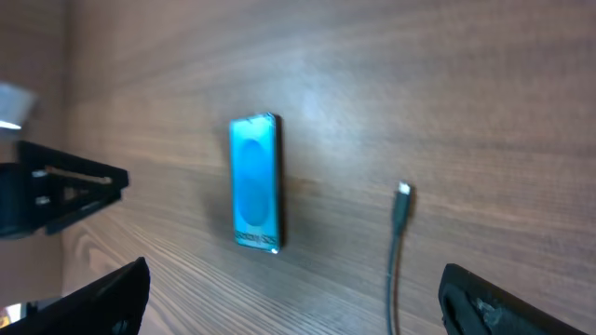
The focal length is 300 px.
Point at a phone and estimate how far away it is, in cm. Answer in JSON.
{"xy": [255, 133], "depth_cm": 32.7}
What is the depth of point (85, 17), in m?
0.675
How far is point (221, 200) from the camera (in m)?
0.380
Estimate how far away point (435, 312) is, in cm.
22.5
